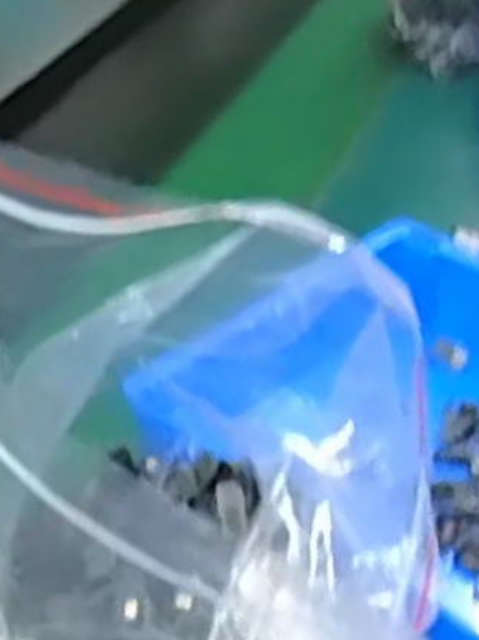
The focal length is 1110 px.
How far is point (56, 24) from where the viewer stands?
1.675 meters

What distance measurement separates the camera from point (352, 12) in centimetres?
110.0

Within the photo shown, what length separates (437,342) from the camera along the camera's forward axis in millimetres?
611

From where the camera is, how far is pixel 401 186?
0.901 meters

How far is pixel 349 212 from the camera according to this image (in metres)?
0.919

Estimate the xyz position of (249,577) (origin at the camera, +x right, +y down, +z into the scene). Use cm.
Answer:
(0.4, 8.7, 37.8)

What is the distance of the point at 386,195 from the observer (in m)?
0.906

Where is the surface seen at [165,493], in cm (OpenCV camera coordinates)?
(-2.9, 6.8, 43.8)

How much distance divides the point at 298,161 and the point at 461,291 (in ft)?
1.294

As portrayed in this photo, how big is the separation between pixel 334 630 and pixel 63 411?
11.0 centimetres

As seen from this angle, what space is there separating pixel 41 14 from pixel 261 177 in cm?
80.3

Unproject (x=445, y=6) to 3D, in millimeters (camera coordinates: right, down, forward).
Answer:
(180, -273, 962)

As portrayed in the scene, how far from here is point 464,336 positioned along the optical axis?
0.609 m

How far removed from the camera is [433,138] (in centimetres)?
90.1

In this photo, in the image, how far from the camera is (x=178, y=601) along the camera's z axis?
38.5cm
